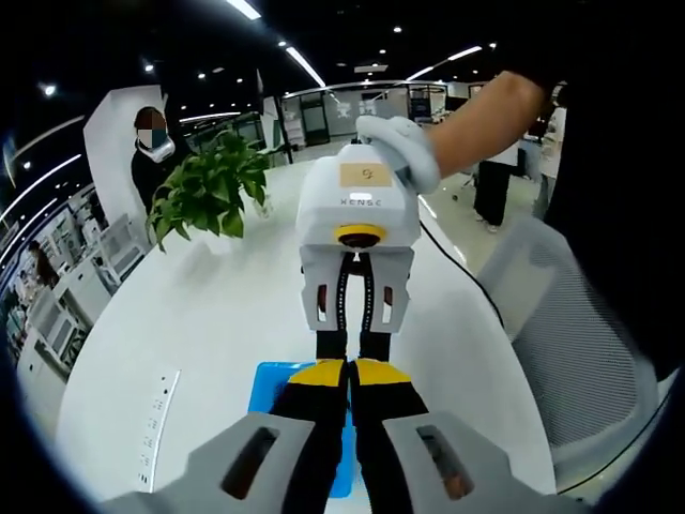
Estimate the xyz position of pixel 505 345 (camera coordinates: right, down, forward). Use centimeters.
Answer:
(24.8, 13.7, 27.0)

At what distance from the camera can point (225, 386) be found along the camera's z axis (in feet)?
0.918

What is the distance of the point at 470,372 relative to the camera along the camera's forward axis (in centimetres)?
25.4

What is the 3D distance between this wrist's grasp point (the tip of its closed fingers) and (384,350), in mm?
47

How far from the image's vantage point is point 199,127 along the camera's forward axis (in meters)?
3.925

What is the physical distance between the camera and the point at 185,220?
44.8 centimetres

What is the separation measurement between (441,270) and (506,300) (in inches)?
5.95

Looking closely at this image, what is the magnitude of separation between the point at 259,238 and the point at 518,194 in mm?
3609

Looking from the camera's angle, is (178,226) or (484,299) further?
(178,226)

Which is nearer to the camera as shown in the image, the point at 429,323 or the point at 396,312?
the point at 396,312

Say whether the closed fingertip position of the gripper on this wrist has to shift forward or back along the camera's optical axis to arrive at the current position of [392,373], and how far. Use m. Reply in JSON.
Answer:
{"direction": "back", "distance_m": 0.026}

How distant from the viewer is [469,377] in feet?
0.814

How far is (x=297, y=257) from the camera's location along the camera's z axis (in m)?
0.549

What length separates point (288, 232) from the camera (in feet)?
2.174

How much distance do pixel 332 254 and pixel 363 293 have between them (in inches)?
10.44

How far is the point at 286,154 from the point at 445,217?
1760 mm

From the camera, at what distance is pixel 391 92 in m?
4.834

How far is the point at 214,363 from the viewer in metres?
0.315

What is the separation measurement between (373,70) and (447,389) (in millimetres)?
6236

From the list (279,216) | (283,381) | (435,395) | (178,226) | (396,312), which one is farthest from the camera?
(279,216)

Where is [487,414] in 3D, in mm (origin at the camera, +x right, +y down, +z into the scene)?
(181, 202, 195)

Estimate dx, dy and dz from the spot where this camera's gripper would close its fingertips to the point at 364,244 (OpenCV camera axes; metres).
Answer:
(0.006, -0.066, 0.008)

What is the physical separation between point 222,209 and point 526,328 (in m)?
0.695

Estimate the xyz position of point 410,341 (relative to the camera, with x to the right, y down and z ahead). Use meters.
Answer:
(0.097, 0.128, 0.320)

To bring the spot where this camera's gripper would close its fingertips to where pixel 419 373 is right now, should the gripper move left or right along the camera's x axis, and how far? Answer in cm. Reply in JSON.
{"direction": "right", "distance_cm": 9.7}

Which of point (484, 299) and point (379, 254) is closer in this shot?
point (379, 254)

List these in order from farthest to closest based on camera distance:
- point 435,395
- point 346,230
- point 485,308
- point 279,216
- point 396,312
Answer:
point 279,216 > point 485,308 > point 435,395 > point 396,312 > point 346,230
